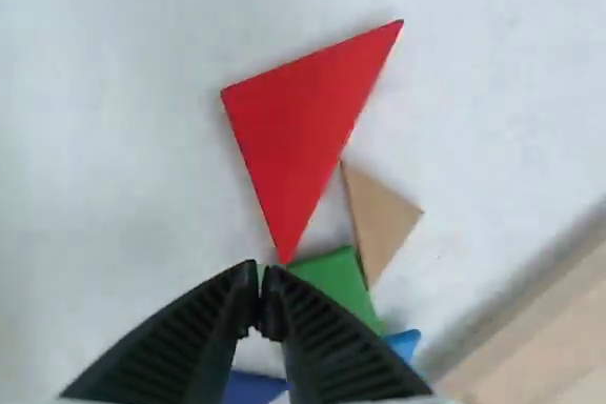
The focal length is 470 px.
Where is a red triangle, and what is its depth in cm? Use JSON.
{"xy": [301, 128], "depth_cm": 16.8}
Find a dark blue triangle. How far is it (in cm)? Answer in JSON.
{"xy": [243, 396], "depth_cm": 18.2}
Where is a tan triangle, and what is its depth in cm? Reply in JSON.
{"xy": [380, 220], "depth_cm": 17.2}
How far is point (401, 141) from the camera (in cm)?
17.0
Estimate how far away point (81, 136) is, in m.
0.179
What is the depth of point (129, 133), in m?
0.177
